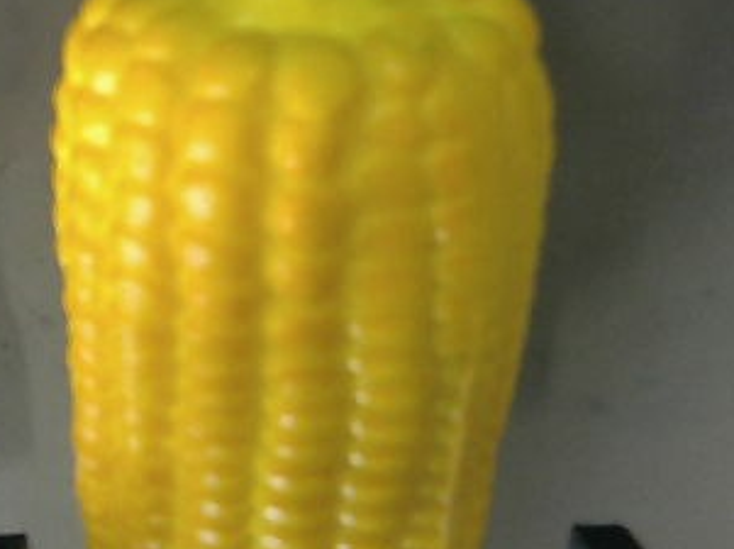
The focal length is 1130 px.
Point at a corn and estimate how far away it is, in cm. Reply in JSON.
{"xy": [306, 101], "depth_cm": 9.6}
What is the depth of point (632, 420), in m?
0.185
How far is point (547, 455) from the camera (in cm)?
18.4
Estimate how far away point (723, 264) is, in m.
0.171
